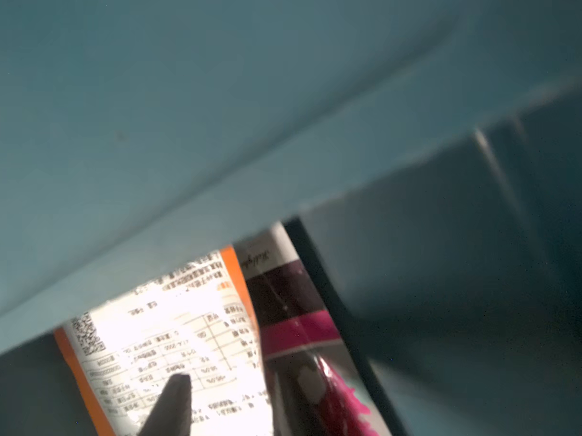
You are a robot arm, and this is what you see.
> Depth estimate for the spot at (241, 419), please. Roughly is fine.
Depth: 0.11 meters.
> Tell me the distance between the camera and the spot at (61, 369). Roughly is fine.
Somewhere near 0.13 meters.
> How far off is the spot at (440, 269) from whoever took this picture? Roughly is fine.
Its depth is about 0.09 meters.
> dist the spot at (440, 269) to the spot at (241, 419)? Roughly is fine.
Looks like 0.08 meters.
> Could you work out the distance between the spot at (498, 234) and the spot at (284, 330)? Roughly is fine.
Somewhere around 0.06 meters.
